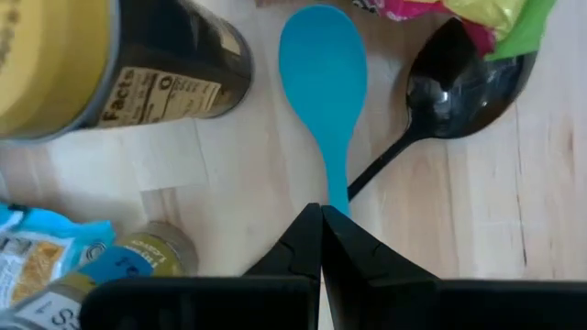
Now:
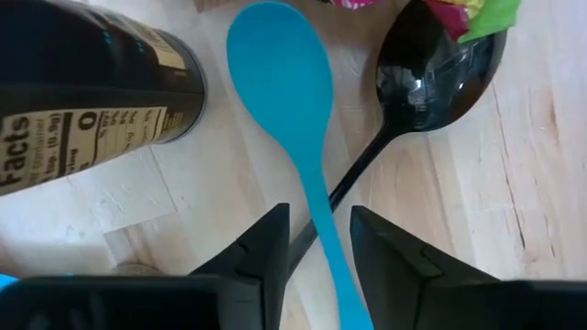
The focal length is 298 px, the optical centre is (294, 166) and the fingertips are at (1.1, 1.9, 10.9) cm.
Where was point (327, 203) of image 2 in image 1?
[346, 193]
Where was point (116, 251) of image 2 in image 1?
[149, 209]
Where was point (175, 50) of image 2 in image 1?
[234, 38]
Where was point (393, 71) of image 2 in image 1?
[423, 82]
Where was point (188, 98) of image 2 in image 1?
[238, 81]
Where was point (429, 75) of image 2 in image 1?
[456, 89]
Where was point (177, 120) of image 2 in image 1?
[225, 98]
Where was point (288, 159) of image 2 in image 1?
[317, 149]
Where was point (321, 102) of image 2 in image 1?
[354, 101]
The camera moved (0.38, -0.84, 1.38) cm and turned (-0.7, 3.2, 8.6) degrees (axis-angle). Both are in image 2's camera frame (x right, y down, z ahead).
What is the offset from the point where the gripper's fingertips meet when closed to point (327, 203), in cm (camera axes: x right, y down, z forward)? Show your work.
Match in image 1: (346, 193)
Lens distortion: small
Without the rotation = (346, 193) rotated by (0.7, -3.2, -8.6) degrees = (332, 182)
Parallax in y = 182 - 203 = -21 px
Pixels from centre = 182 - 166 = 16 px
Depth = (focal length × move down - pixels from centre × move ahead) / parallax = (298 × (-0.84) - 16 × 1.38) / (-21) = (-250.32 - 22.08) / (-21) = -272.4 / (-21) = 13.0 cm
Right of the camera = (x - centre x) × depth / focal length = (327 - 294) × 13.0 / 298 = 1.4 cm
Down from the camera = (y - centre y) × depth / focal length = (203 - 166) × 13.0 / 298 = 1.6 cm
From the fingertips = (right, down, depth) - fingertips = (1.4, 1.6, 13.0) - (1.1, 1.9, 10.9) = (0.3, -0.3, 2.1) cm
Is that point where the fingertips would close? no
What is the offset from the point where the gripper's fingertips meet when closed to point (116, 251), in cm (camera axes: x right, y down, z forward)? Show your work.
Match in image 1: (149, 209)
Lens distortion: small
Without the rotation = (149, 209) rotated by (0.7, -3.2, -8.6) degrees = (136, 229)
Parallax in y = 229 - 251 = -22 px
Pixels from centre = 229 - 166 = 63 px
Depth = (focal length × move down - pixels from centre × move ahead) / parallax = (298 × (-0.84) - 63 × 1.38) / (-22) = (-250.32 - 86.94) / (-22) = -337.26 / (-22) = 15.3 cm
Right of the camera = (x - centre x) × depth / focal length = (116 - 294) × 15.3 / 298 = -9.1 cm
Down from the camera = (y - centre y) × depth / focal length = (251 - 166) × 15.3 / 298 = 4.4 cm
From the fingertips = (right, down, depth) - fingertips = (-9.1, 4.4, 15.3) - (1.1, 1.9, 10.9) = (-10.2, 2.5, 4.4) cm
Is that point where the fingertips would close? no
